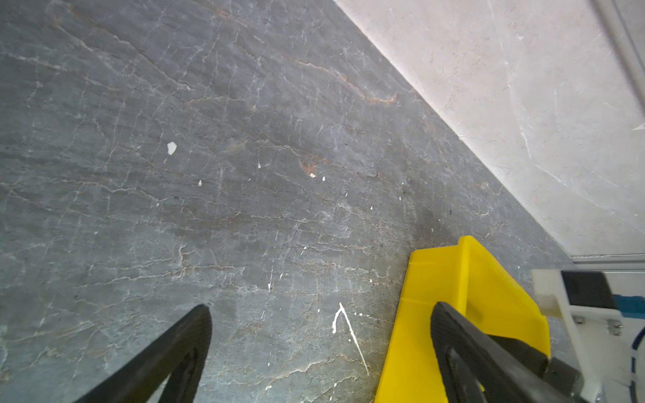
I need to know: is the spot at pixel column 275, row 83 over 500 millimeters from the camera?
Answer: no
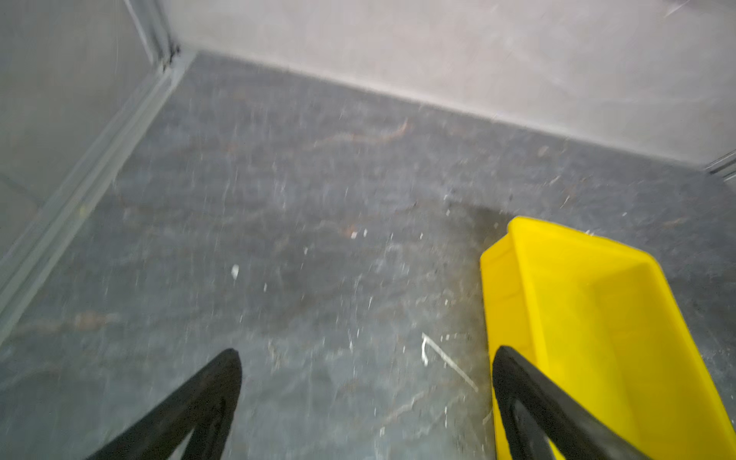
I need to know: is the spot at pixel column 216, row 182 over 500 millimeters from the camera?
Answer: no
